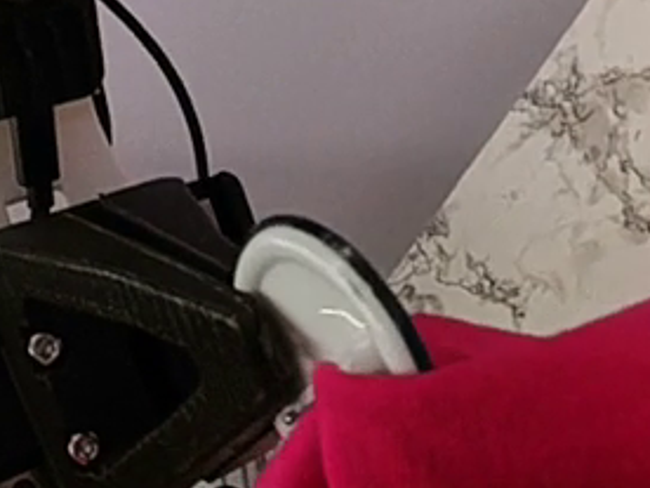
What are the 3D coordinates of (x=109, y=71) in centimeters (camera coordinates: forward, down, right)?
(61.4, -13.2, -17.1)

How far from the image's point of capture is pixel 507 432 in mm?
85

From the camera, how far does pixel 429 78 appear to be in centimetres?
66.1

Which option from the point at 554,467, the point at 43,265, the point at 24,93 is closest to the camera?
the point at 554,467

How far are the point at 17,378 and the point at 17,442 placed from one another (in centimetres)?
2.0

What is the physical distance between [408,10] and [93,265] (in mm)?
551

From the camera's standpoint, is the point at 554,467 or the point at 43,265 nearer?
the point at 554,467

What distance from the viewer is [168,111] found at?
63.1 centimetres

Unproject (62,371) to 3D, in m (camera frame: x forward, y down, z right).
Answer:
(0.154, 0.025, -0.052)

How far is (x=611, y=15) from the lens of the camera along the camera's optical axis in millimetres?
535

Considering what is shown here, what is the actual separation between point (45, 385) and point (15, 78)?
0.07 metres

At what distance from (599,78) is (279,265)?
1.480 feet

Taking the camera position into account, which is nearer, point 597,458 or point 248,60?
point 597,458

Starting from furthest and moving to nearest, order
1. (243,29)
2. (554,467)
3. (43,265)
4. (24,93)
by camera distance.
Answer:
1. (243,29)
2. (24,93)
3. (43,265)
4. (554,467)

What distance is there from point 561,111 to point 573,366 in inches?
18.27

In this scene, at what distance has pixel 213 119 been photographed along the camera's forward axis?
0.64m

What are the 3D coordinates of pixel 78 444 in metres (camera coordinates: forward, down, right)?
(0.155, 0.040, -0.049)

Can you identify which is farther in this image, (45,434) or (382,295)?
(45,434)

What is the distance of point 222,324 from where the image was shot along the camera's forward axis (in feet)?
0.38

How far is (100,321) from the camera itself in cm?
15.8

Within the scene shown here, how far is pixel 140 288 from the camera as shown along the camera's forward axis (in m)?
0.13

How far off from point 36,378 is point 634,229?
0.32 m

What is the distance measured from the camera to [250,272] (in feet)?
0.37
